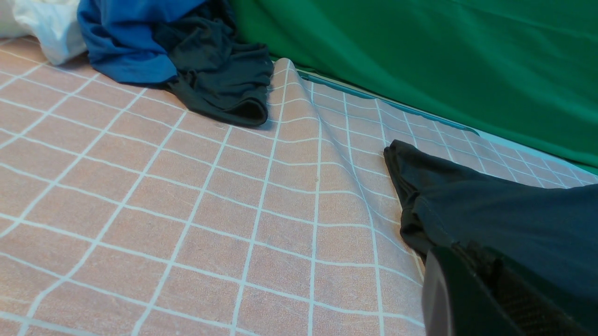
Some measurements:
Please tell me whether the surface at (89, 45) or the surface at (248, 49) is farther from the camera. the surface at (248, 49)
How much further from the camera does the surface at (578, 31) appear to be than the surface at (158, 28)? 12.4 cm
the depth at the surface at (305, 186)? 38.9 cm
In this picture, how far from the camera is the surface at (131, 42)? 42.4 cm
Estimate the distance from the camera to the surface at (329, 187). 38.7 cm
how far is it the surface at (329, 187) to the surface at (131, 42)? 24.6 cm
